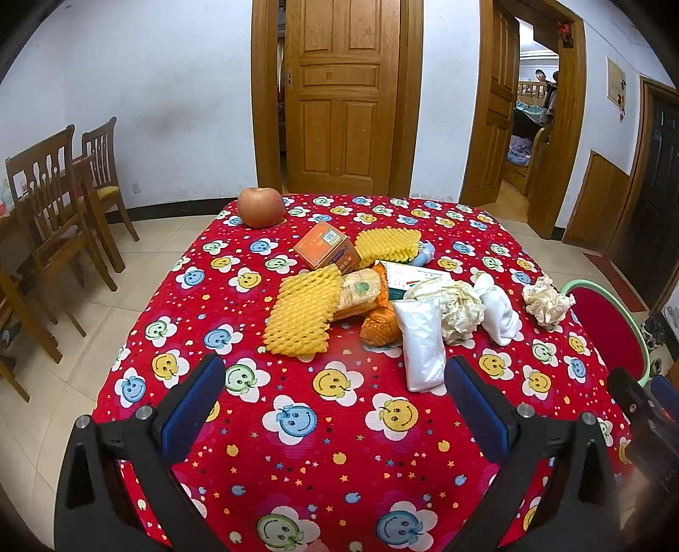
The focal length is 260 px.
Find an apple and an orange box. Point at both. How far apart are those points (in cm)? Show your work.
Apple: pixel (260, 207), depth ≈ 36.7 cm
Orange box: pixel (327, 246), depth ≈ 24.8 cm
Offset in the image plane ≈ 13.0 cm
Depth offset = 36.7 - 24.8 = 11.9 cm
Total distance = √(offset in the image plane² + depth offset²) = √(13.0² + 11.9²) = 17.6 cm
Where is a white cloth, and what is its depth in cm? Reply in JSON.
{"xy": [499, 310], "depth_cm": 20.1}
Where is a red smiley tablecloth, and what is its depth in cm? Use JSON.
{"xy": [323, 429], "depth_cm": 16.1}
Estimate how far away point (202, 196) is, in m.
1.628
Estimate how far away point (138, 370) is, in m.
0.176
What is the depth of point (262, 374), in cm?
19.5
